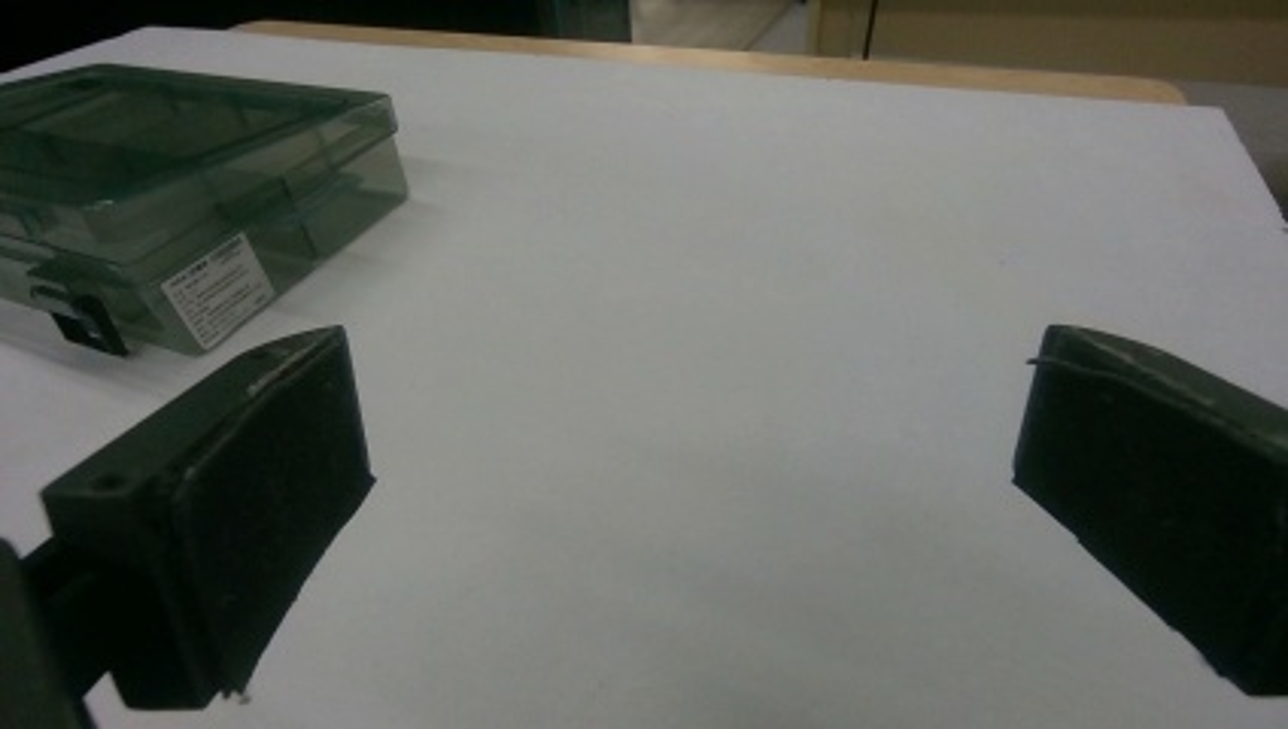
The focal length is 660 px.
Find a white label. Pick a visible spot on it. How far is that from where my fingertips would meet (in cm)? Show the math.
Where the fingertips would meet: at (695, 402), depth ≈ 11.2 cm
White label: at (217, 293), depth ≈ 23.2 cm
Forward = object depth − fingertip depth = 23.2 − 11.2 = 12.0 cm
Right of the fingertips ≈ -15.9 cm
Down from the fingertips ≈ -3.2 cm
Total distance = √(forward² + right² + down²) = √(12.0² + (-15.9)² + (-3.2)²) = 20.2 cm
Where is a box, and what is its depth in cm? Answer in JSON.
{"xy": [195, 183], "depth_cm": 23.5}
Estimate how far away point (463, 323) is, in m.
0.243
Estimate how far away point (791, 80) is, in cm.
40.1
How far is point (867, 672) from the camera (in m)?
0.141
